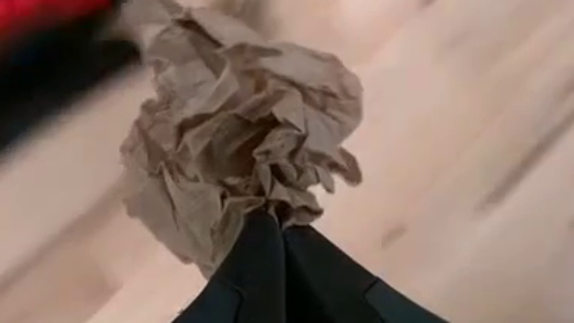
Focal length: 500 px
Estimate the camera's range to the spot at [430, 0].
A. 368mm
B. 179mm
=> A
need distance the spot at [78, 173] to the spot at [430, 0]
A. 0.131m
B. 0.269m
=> B
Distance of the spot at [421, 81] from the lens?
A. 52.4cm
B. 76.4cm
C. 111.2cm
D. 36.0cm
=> D
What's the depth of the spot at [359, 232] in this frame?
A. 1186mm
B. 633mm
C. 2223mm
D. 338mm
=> D
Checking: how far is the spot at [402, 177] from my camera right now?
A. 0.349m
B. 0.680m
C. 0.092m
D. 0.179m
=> A
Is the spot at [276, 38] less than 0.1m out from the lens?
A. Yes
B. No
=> B
